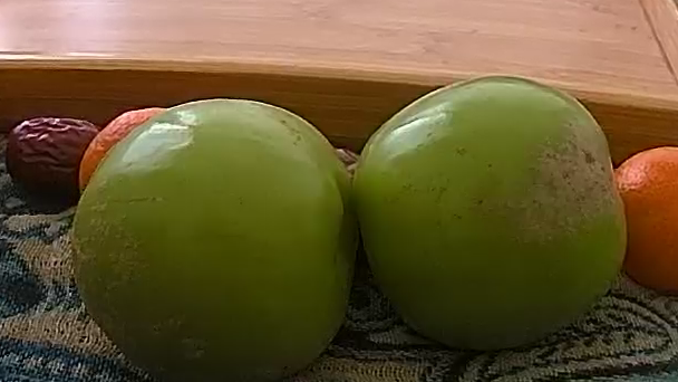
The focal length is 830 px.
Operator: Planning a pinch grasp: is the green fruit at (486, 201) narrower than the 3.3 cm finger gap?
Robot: no
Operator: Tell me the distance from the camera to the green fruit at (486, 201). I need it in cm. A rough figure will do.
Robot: about 15 cm
